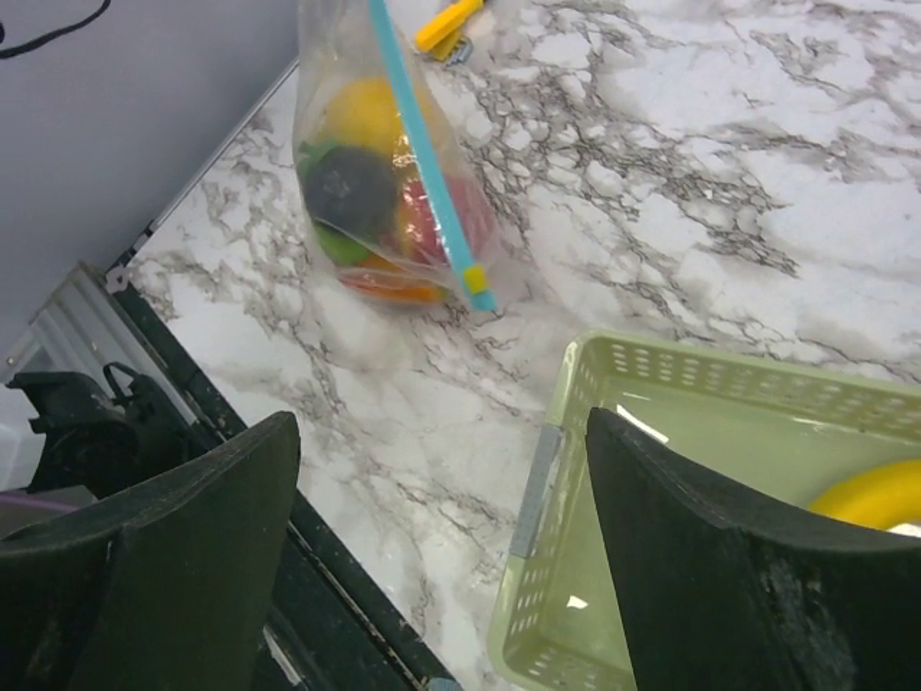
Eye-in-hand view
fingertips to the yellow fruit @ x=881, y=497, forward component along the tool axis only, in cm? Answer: 5.5 centimetres.
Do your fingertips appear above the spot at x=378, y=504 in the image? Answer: Yes.
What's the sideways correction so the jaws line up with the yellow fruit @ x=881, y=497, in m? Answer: Right by 0.241 metres.
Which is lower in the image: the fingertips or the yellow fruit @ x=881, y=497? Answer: The yellow fruit @ x=881, y=497.
